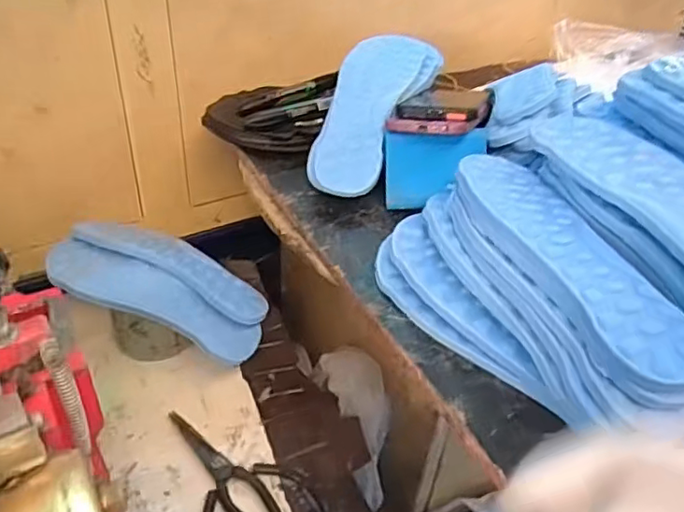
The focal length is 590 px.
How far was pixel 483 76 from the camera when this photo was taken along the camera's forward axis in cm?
84.3

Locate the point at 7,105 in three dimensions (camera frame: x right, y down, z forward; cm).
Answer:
(-32.3, -14.5, 57.0)

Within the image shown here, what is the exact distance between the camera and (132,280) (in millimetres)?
572

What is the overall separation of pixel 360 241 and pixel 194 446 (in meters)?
0.245

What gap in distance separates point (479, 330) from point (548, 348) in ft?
0.194

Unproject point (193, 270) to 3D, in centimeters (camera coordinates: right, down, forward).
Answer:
(-14.6, 1.4, 58.3)

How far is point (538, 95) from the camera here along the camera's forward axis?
0.552 meters

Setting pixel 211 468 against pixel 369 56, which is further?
pixel 369 56

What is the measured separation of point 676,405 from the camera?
0.324m

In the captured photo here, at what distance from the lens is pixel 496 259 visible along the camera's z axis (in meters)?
0.411

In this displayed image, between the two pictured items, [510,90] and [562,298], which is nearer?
[562,298]

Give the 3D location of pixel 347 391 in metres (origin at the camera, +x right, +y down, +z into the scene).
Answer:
(0.005, 0.145, 0.631)

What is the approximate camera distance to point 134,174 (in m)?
0.678

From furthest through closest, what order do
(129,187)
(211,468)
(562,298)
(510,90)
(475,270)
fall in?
(129,187)
(510,90)
(211,468)
(475,270)
(562,298)

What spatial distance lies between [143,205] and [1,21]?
0.239 m

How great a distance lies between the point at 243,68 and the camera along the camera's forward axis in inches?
26.47

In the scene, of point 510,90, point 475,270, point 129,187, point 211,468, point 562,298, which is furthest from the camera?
point 129,187

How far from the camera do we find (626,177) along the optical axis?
0.419 meters

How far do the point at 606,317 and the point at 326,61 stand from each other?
0.494 metres

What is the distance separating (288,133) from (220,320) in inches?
8.17

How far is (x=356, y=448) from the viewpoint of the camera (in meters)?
0.596

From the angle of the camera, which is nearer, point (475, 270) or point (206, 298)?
point (475, 270)

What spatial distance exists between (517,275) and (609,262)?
5.8 cm
